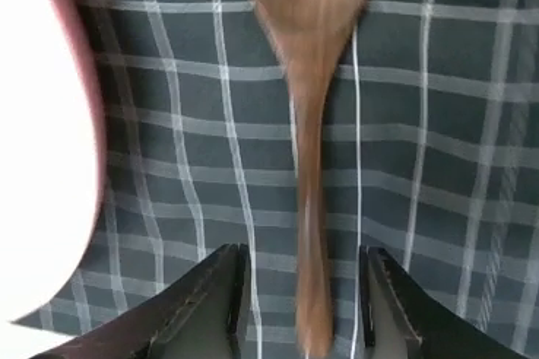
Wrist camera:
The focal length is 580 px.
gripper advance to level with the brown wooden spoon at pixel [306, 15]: 3cm.
